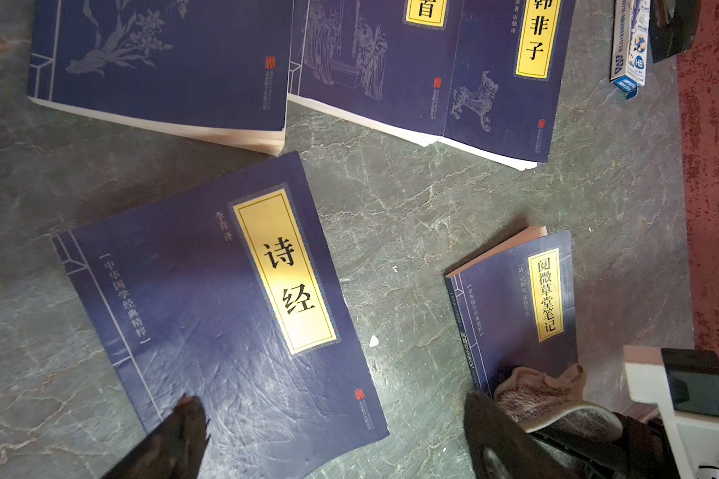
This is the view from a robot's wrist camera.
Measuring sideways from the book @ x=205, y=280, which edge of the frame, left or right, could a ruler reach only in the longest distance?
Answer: right
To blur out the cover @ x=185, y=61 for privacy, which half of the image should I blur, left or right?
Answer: left
